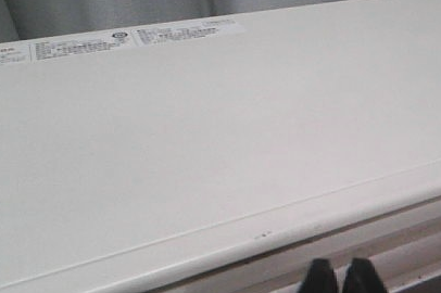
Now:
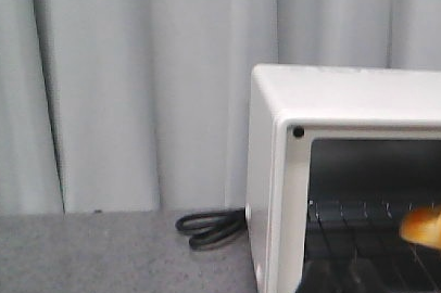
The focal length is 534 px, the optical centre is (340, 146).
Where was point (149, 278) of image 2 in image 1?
out of view
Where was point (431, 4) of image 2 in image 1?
out of view
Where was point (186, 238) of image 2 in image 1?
out of view
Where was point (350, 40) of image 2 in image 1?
out of view
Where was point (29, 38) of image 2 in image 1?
out of view
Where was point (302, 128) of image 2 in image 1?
out of view
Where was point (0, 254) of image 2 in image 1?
out of view
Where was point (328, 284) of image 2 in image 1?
on the gripper
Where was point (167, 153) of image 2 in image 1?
out of view
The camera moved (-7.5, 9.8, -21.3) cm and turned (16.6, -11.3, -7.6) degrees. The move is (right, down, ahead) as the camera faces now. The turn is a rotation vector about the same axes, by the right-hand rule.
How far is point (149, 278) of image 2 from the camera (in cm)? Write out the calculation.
Match in image 1: out of view, so can't triangulate
Estimated depth ≈ 51.8 cm
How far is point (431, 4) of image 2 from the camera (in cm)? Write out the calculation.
Match in image 1: out of view, so can't triangulate
Estimated depth ≈ 68.9 cm
